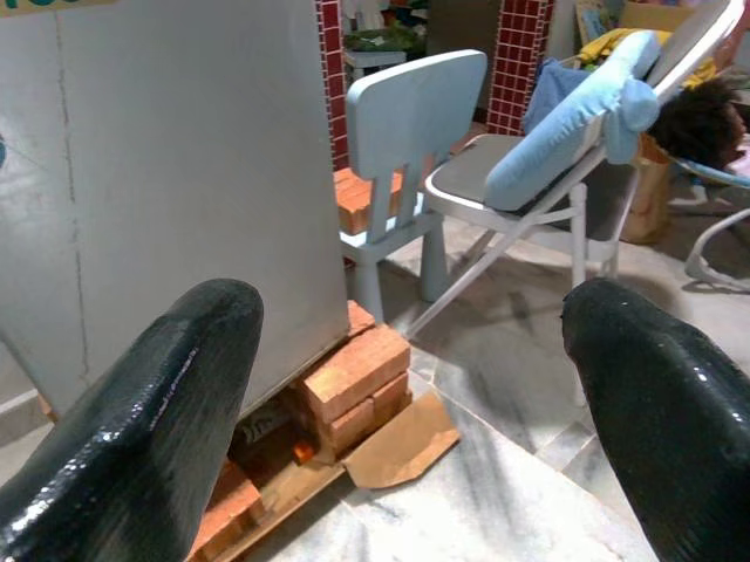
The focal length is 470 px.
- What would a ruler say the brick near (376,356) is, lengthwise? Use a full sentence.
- Taking its longest dimension, the brick near (376,356) measures about 212 millimetres.
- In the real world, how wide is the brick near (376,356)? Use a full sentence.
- To grasp the brick near (376,356), the gripper must open about 101 millimetres.
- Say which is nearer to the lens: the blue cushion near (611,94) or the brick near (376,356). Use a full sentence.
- Depth-wise, of the blue cushion near (611,94) and the brick near (376,356), the nearer is the blue cushion.
